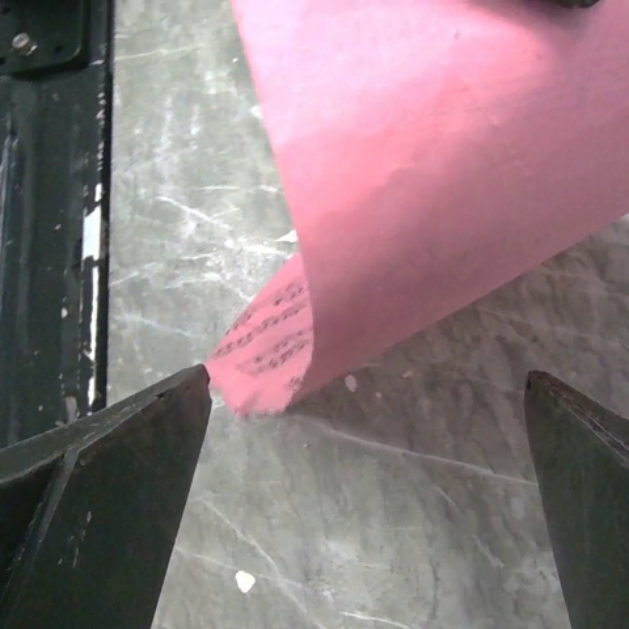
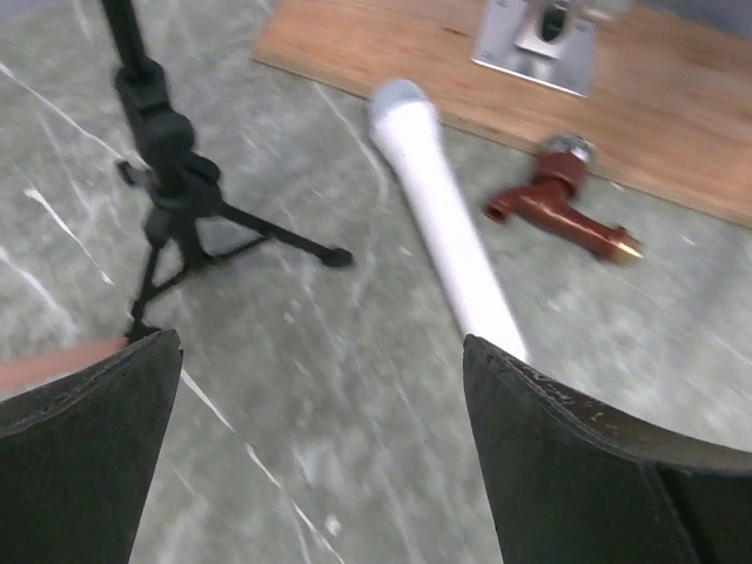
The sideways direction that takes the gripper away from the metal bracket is left.
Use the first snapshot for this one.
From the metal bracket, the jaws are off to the right as seen in the photo.
